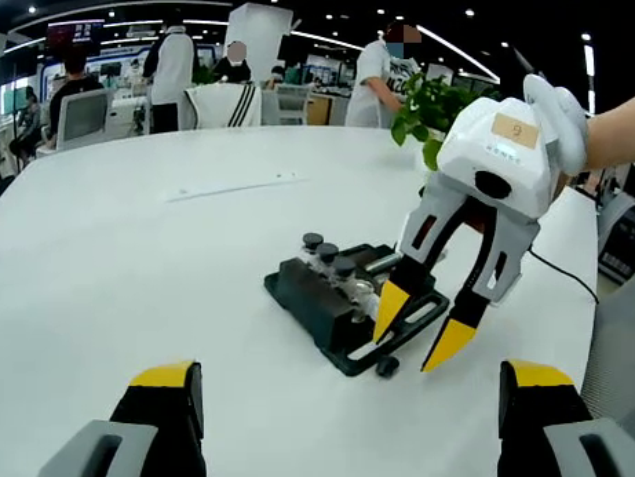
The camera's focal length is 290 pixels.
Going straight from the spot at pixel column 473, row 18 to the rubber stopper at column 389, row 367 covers 5450 mm.
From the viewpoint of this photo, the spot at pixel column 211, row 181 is 529 mm away.
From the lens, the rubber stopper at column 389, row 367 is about 209 mm away.
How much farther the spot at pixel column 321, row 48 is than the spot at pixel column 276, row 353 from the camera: 4938 mm.
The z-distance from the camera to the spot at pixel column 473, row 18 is 3295 mm.
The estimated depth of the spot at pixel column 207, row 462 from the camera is 134 mm.
